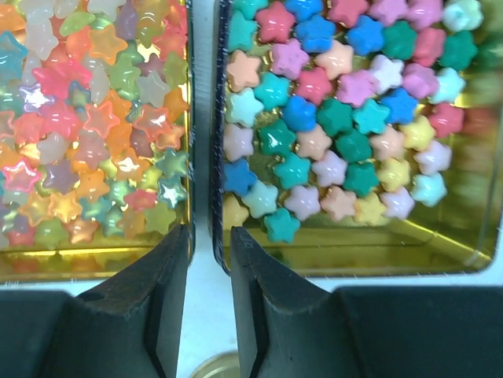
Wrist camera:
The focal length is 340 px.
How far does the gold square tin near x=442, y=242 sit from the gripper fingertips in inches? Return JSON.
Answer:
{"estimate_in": 7.2}
